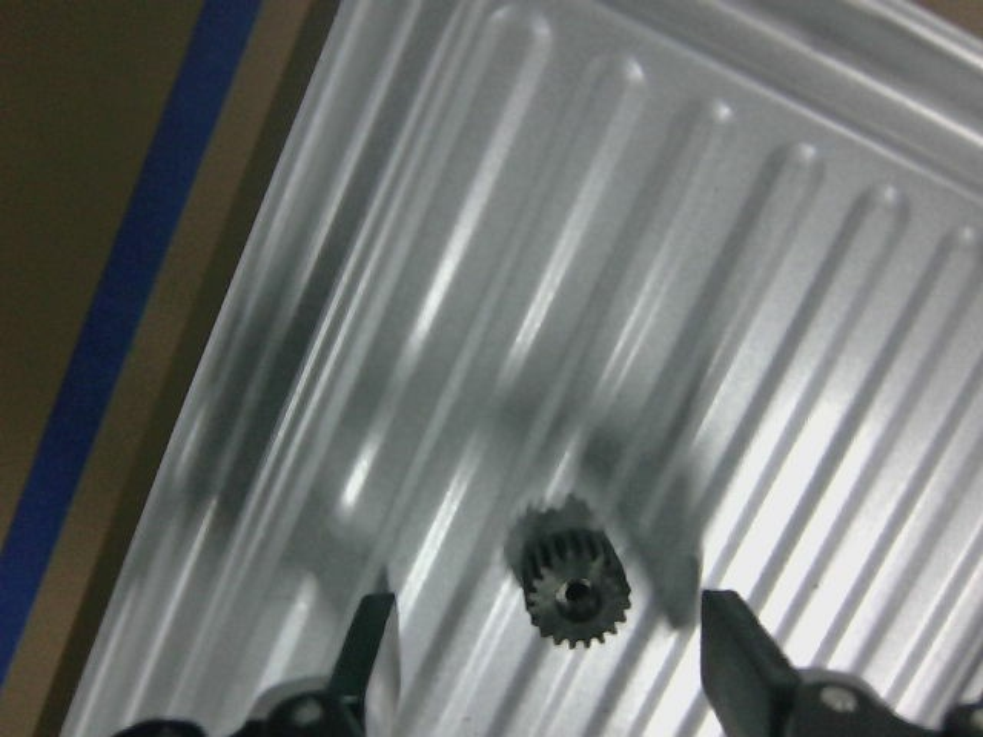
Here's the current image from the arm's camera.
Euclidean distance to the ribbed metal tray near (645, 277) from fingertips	8.0 cm.
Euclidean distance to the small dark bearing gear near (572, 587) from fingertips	1.5 cm.
